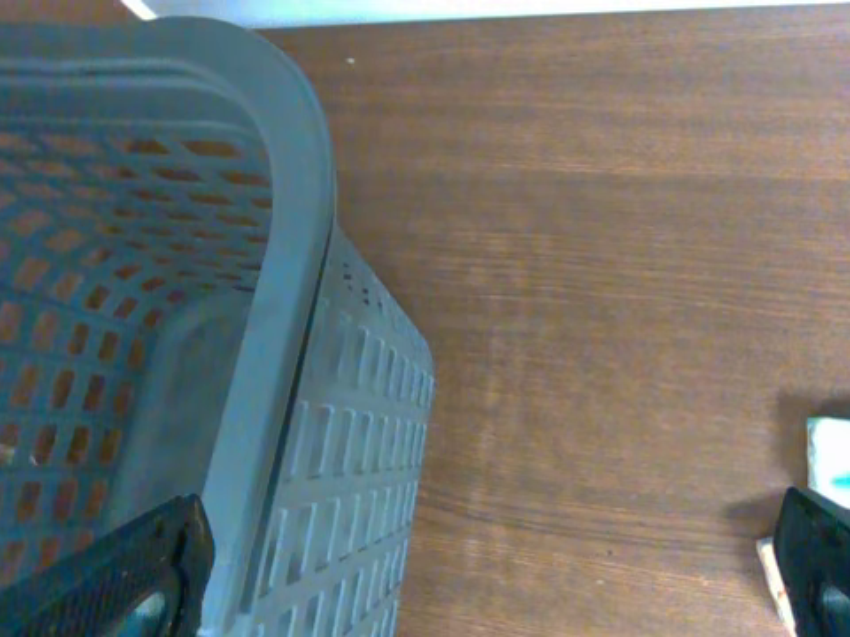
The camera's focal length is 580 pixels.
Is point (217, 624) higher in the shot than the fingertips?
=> no
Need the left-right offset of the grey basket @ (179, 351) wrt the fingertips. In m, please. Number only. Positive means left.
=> 0.245
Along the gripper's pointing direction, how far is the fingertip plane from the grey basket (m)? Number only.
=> 0.314
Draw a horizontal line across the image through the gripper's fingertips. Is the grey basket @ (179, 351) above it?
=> yes
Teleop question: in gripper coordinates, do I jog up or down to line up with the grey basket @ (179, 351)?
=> down
